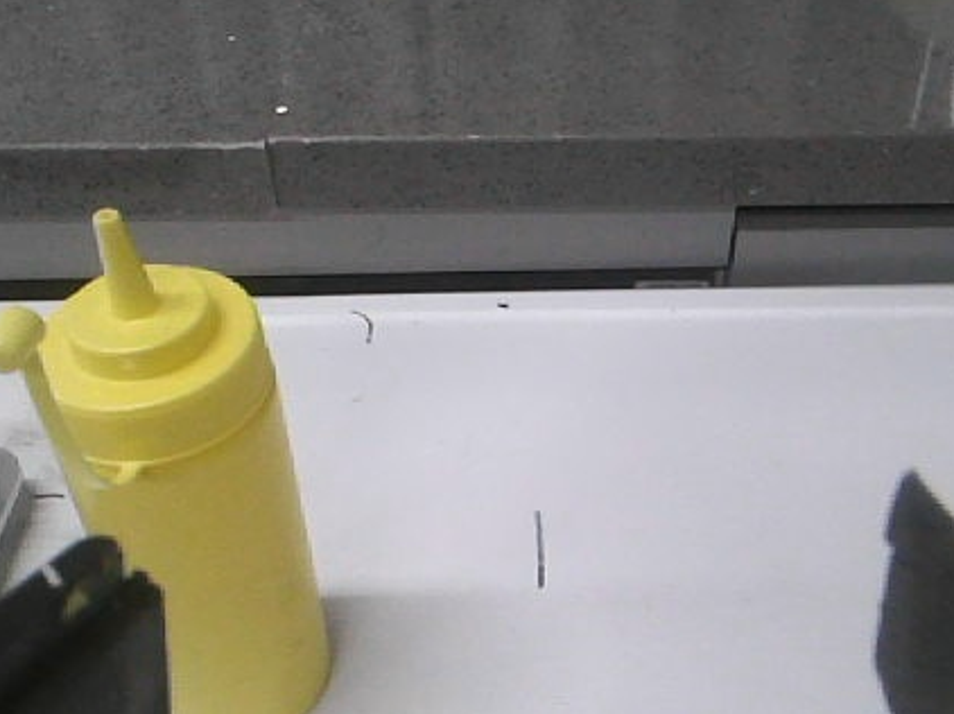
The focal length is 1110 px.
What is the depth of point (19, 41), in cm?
59.7
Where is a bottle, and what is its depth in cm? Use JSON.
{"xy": [148, 373], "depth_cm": 28.2}
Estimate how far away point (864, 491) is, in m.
0.463
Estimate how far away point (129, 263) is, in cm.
28.4
